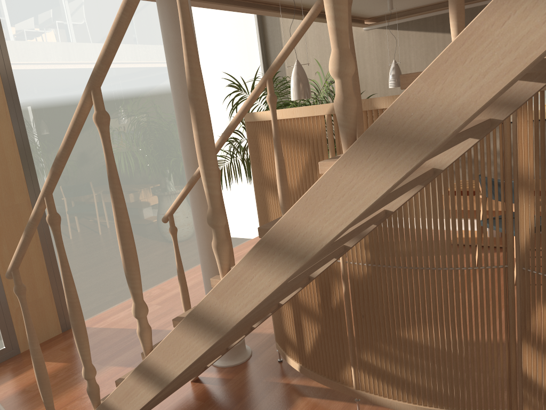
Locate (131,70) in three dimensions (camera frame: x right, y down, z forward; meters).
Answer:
(-1.38, -1.32, 4.63)

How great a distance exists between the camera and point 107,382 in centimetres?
318

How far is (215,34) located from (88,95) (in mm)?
4445

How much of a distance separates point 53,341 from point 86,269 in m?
0.67

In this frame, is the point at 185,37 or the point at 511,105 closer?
the point at 185,37

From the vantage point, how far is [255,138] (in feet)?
8.91

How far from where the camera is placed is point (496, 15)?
771 mm

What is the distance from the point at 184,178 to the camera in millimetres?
5218

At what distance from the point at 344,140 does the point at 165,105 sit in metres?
4.28

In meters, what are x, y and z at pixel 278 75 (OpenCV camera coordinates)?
(0.07, -1.73, 6.34)

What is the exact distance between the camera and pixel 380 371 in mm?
2402

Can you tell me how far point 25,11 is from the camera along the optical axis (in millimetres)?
3784

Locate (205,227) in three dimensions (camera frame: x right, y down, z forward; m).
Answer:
(-0.43, 0.14, 3.03)

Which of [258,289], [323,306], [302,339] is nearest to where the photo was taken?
[258,289]

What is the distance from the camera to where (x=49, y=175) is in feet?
5.57

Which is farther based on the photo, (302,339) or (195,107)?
(302,339)

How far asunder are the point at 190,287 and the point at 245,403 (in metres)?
2.12

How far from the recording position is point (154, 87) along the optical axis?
15.9ft

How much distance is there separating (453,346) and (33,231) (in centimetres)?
190

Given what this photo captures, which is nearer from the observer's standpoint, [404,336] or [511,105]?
[511,105]

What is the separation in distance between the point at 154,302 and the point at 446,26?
162 inches

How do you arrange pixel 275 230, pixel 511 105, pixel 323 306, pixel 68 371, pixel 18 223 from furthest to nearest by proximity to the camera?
pixel 18 223, pixel 68 371, pixel 323 306, pixel 511 105, pixel 275 230

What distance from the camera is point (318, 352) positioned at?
104 inches
